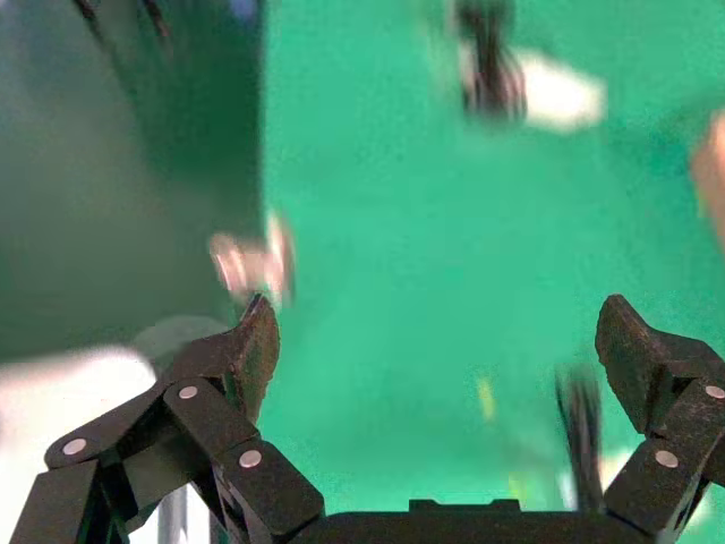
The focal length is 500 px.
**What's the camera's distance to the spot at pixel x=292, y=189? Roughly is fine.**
The camera is 0.47 meters from the spot at pixel x=292, y=189.

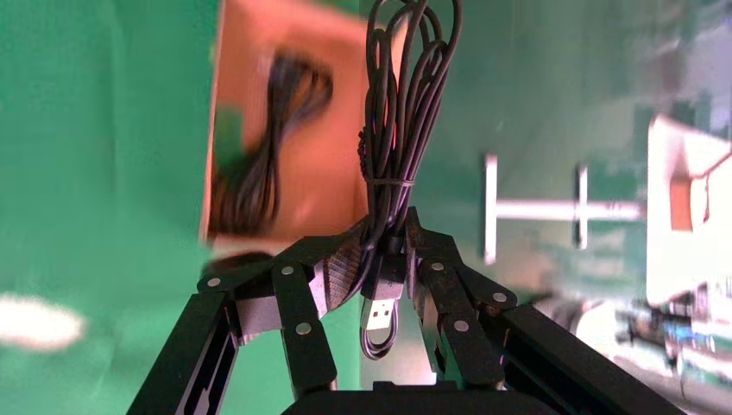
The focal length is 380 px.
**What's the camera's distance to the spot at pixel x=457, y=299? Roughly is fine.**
The camera is 0.10 meters from the spot at pixel x=457, y=299.

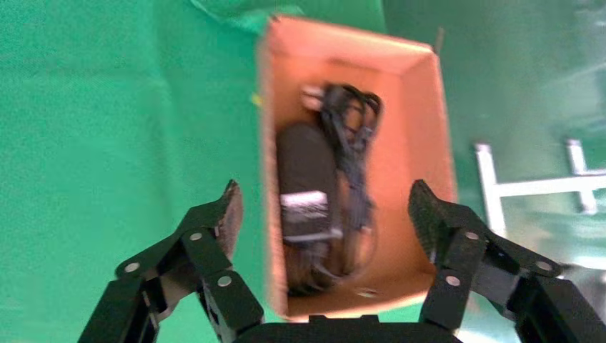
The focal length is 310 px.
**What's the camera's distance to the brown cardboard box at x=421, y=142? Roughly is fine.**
The camera is 0.34 meters from the brown cardboard box at x=421, y=142.

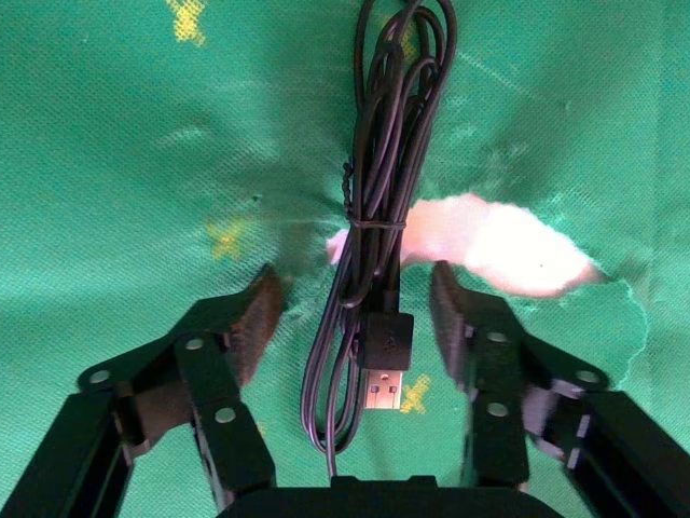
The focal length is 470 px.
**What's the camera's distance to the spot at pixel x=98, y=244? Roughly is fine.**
The camera is 0.15 meters from the spot at pixel x=98, y=244.

